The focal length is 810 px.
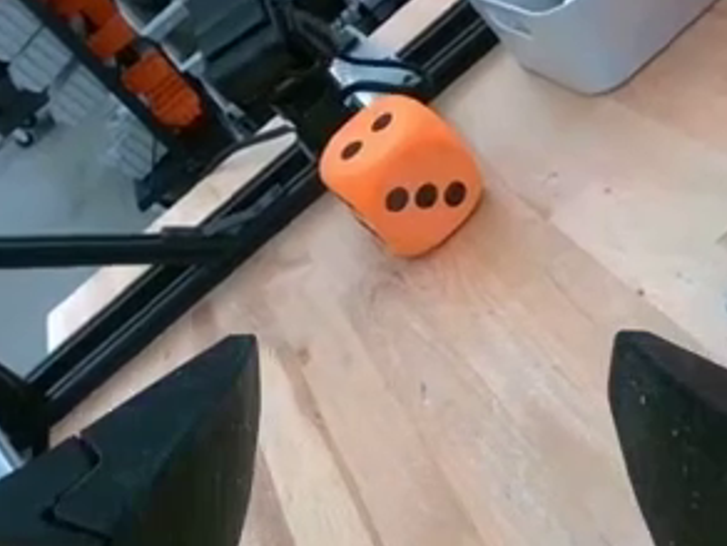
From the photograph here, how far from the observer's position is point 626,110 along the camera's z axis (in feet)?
1.713

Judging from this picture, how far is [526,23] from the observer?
53.1 centimetres

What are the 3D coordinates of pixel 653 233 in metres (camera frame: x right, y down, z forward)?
(0.161, -0.023, 0.449)

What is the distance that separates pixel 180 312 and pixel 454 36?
1.103 ft

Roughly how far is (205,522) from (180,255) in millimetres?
600

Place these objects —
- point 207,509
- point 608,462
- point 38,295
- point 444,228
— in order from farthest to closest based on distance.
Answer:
point 38,295 > point 444,228 > point 608,462 > point 207,509

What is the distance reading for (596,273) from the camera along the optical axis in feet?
1.492

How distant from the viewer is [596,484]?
0.377m

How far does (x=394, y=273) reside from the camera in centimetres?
55.9

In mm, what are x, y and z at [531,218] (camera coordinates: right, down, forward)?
(107, -35, 514)

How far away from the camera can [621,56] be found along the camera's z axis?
0.525 meters

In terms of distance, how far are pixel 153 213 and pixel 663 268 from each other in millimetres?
2565

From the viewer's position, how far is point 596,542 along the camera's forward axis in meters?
0.361

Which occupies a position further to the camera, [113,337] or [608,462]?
[113,337]

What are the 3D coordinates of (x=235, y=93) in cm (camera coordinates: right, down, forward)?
(-9.9, -13.9, 61.3)

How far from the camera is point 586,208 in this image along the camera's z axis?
1.604ft

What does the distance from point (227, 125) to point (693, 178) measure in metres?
2.308

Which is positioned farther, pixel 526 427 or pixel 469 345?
pixel 469 345

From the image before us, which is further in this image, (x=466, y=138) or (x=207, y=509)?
(x=466, y=138)

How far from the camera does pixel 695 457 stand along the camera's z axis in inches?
3.33

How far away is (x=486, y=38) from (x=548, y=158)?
177 millimetres

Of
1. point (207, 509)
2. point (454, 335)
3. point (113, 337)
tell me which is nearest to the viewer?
point (207, 509)

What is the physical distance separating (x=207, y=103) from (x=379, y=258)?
2160 mm
